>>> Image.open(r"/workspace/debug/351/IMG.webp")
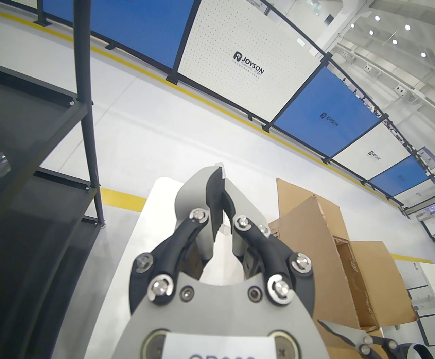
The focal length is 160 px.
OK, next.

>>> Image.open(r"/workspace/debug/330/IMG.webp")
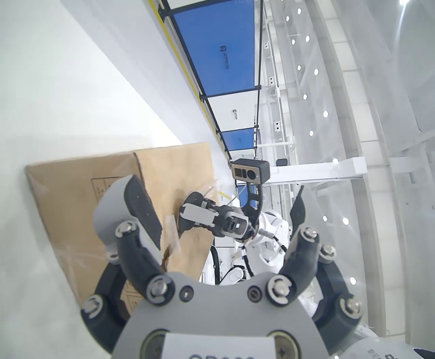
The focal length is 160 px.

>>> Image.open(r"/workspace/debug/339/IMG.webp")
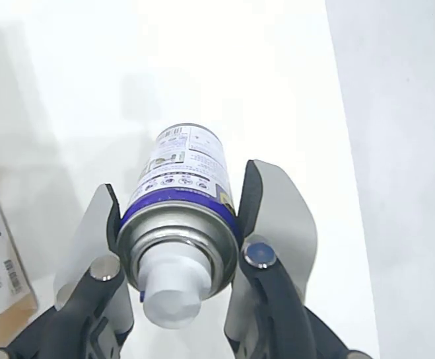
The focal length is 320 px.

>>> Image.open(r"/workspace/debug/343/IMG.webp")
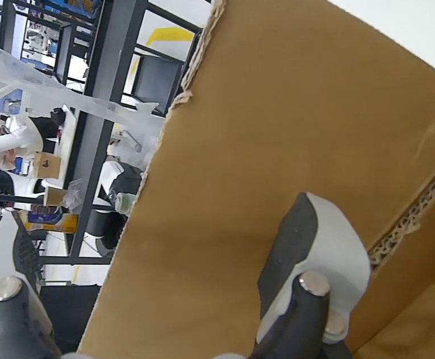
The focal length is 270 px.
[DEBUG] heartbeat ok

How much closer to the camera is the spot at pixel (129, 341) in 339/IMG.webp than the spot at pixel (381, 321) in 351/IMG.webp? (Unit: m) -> 0.05m
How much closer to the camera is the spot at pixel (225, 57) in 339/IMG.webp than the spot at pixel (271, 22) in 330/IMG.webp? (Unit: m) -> 6.02m
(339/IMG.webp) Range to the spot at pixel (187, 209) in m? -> about 0.10m
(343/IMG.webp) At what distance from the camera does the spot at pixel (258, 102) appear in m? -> about 0.11m
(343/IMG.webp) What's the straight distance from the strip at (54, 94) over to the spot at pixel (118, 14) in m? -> about 0.56m
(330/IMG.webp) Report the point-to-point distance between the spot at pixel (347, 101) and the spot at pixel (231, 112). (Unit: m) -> about 4.13m
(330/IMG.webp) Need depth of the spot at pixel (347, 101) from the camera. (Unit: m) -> about 4.90m
